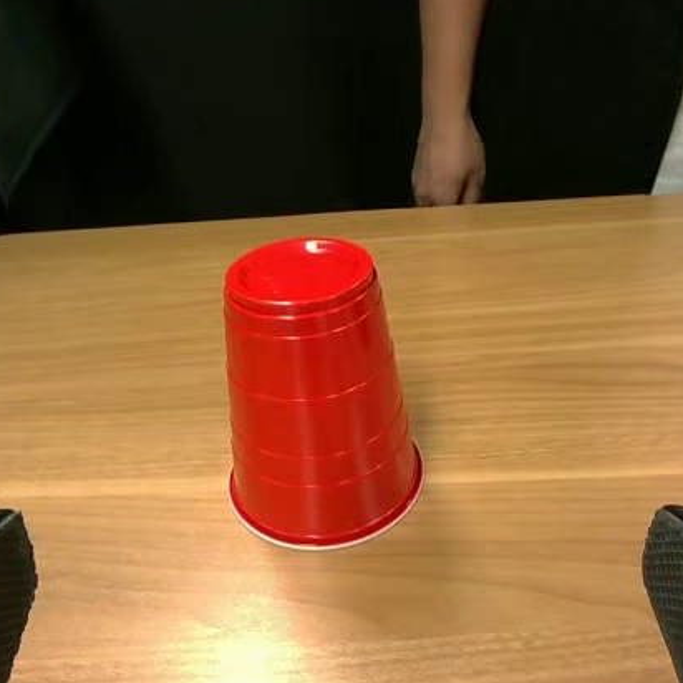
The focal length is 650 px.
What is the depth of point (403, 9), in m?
0.624
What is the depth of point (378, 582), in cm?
26.5
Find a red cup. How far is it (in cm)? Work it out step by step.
Position in the image: (329, 465)
Edge pixels: (317, 240), (329, 548)
Size in pixels = √((329 − 317)² + (548 − 240)²) = 308 px
Actual size ≈ 13.4 cm
Distance = focal length × actual size ÷ size in pixels = 650 × 13.4 ÷ 308 = 28.3 cm
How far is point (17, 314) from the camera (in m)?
0.495
